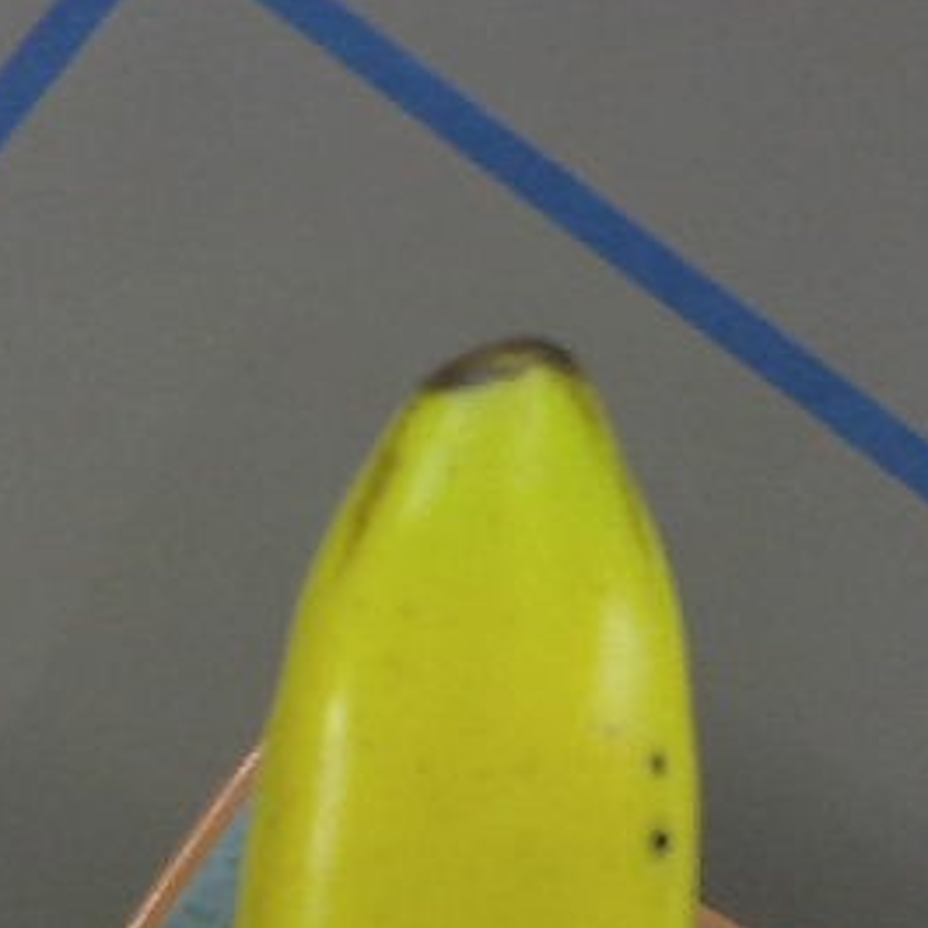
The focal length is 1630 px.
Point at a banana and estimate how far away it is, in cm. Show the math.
Location: (467, 908)
Edge pixels: (248, 841), (695, 875)
Size in pixels = sqrt((695 - 248)^2 + (875 - 841)^2) = 448 px
Physical size ≈ 4.0 cm
Depth = focal length * physical size / size in pixels = 1630 * 4.0 / 448 = 14.6 cm
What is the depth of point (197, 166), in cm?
33.3
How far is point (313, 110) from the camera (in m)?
0.335
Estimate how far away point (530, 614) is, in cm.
14.0
